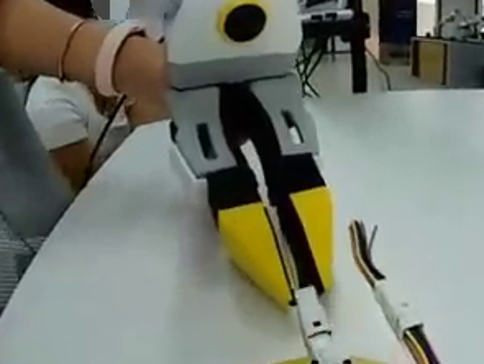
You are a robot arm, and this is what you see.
- far object the connector at (313, 340) vs point (392, 22): point (392, 22)
- closer: point (330, 130) or point (301, 300): point (301, 300)
- closest between point (425, 48) and point (210, 312): point (210, 312)
- d(point (56, 358), the connector at (313, 340)) (meters): 0.136
- point (56, 358) camera distance (meters): 0.150
